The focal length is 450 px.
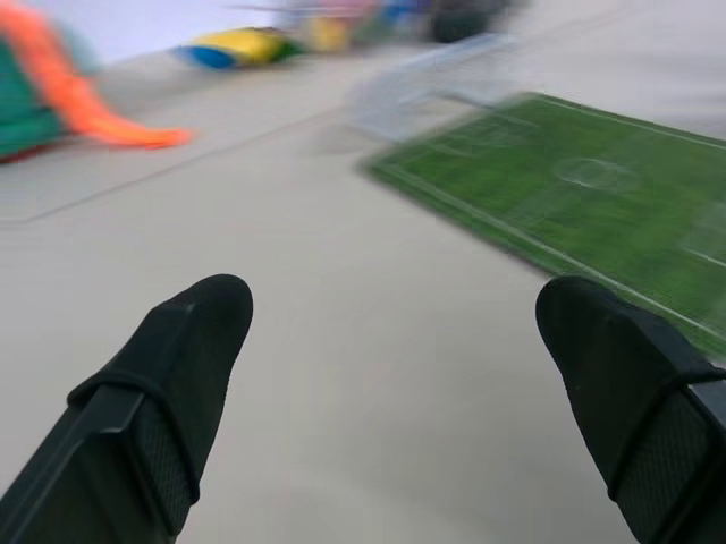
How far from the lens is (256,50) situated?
499 millimetres

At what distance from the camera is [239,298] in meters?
0.098

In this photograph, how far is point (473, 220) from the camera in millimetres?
245

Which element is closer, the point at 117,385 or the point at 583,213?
the point at 117,385

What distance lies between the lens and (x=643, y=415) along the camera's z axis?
0.220 ft

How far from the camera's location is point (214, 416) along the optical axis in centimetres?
8.1

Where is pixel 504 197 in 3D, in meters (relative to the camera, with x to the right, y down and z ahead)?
(0.082, -0.044, 0.260)

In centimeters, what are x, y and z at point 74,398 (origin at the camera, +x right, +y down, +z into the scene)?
(-3.9, 1.7, 6.0)

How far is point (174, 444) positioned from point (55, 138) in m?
0.409

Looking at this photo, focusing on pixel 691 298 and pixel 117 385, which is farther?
pixel 691 298

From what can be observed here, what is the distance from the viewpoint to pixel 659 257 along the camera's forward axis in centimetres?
20.4

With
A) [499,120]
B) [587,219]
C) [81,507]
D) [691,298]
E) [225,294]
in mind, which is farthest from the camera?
[499,120]

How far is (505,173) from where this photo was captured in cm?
28.1

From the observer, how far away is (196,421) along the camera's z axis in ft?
0.236

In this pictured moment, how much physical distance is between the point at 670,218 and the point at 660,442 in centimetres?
20.6

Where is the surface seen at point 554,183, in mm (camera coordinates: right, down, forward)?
(114, -54, 266)

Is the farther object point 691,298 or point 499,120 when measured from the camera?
point 499,120

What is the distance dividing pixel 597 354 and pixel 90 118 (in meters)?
0.426

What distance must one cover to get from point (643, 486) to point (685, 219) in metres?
0.209

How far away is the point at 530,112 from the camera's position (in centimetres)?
35.6

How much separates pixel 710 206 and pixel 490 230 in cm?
11.7

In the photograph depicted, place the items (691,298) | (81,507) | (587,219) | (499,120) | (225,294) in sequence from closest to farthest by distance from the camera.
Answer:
(81,507), (225,294), (691,298), (587,219), (499,120)

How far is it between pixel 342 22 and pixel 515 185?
36.8 cm
